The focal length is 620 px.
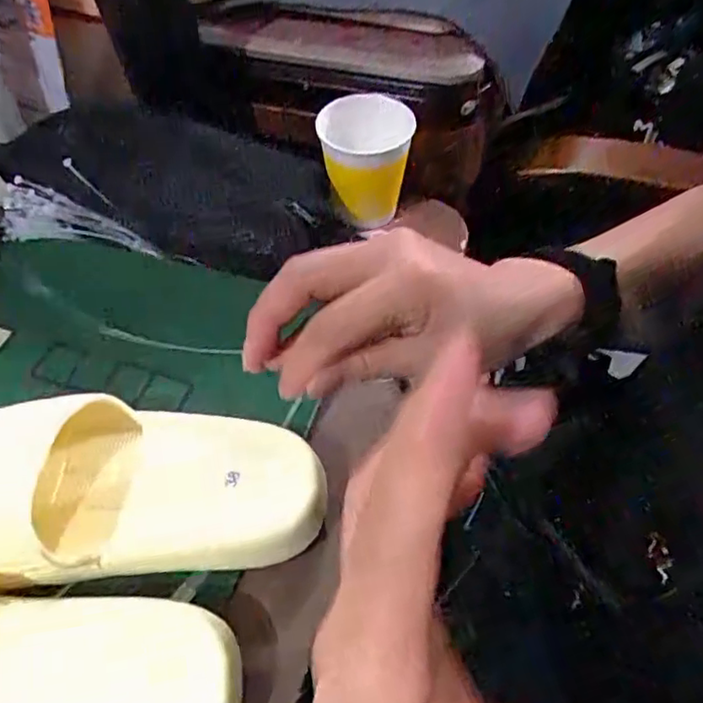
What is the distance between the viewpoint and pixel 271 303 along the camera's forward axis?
0.282m

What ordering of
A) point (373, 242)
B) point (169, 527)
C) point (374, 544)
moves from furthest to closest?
point (169, 527) → point (373, 242) → point (374, 544)

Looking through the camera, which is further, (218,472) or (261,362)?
(218,472)

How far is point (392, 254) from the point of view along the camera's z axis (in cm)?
28.1

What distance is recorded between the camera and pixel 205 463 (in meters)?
0.354

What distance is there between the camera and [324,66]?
1.584ft

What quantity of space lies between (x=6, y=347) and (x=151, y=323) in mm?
101

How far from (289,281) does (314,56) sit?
288 mm

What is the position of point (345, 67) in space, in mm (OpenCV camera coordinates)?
(-5, -221, 481)

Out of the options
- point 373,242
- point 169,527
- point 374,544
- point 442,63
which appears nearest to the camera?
point 374,544

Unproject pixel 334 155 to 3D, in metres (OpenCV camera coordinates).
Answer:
(-0.012, -0.140, 0.442)

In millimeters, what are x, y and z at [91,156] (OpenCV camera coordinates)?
(-199, -150, 472)

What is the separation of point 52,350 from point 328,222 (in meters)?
0.222

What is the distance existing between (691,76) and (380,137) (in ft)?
1.672

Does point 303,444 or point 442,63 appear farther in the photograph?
point 442,63

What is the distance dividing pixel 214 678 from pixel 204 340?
10.48 inches

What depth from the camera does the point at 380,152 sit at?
440 millimetres

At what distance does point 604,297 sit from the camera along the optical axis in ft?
1.097

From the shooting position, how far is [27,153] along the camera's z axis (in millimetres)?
472

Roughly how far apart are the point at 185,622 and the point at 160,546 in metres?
0.042

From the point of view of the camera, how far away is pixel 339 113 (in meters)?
0.463

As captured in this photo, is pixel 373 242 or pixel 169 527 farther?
pixel 169 527

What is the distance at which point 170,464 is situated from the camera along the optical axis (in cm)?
35.1
